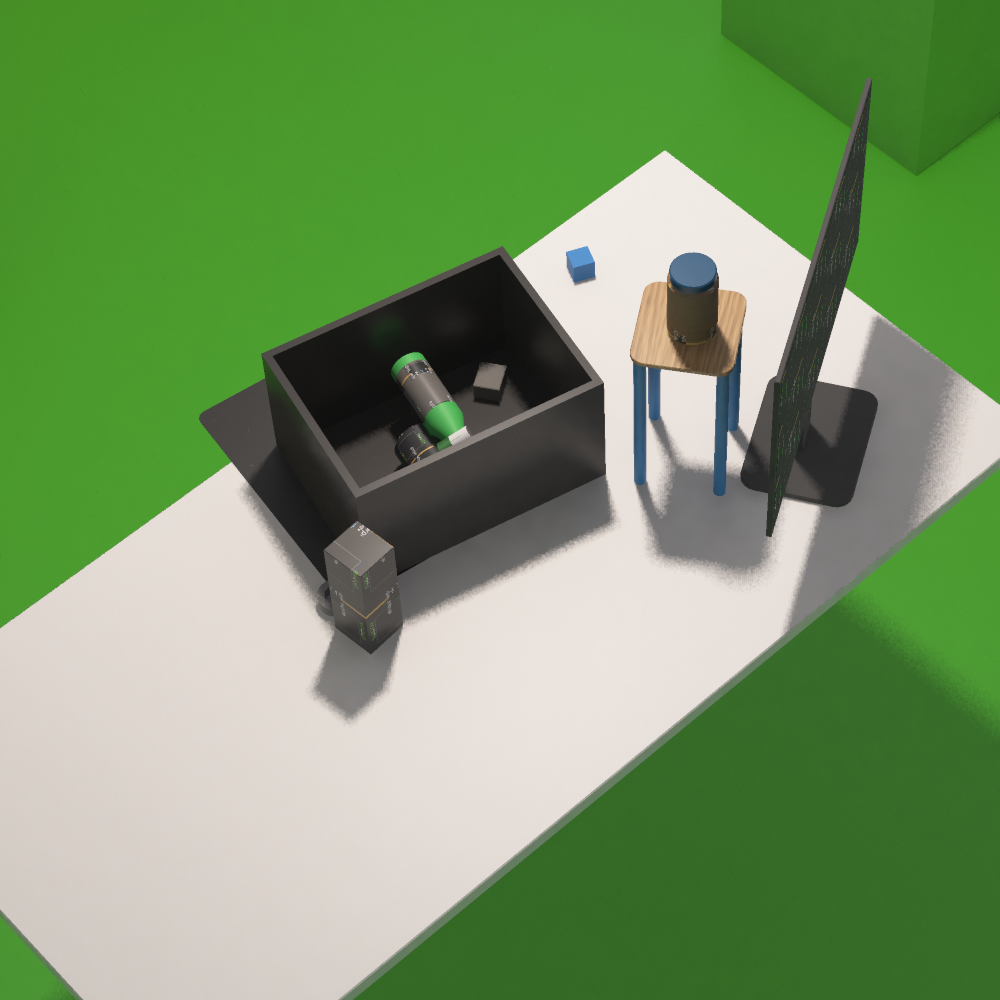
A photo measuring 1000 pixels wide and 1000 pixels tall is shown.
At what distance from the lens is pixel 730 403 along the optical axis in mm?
4404

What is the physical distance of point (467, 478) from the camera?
4.242m

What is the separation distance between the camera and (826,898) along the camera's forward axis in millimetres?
4983

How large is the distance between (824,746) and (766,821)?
0.598 ft

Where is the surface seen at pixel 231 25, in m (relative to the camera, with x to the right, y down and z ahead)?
(-0.566, -0.999, 6.249)

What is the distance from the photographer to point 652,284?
13.924ft

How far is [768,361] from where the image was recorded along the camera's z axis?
4.532 meters

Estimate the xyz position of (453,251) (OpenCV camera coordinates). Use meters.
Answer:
(-0.092, -0.490, 5.856)

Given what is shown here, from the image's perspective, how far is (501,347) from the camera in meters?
4.562

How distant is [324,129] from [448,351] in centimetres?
167.4

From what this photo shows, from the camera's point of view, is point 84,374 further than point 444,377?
Yes

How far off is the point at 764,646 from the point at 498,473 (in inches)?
17.90

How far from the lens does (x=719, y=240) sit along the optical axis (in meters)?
4.679

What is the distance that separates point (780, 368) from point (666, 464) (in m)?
0.554

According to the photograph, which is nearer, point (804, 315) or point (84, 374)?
point (804, 315)

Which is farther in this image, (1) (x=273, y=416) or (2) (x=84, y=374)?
(2) (x=84, y=374)

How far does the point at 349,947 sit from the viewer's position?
13.040 ft
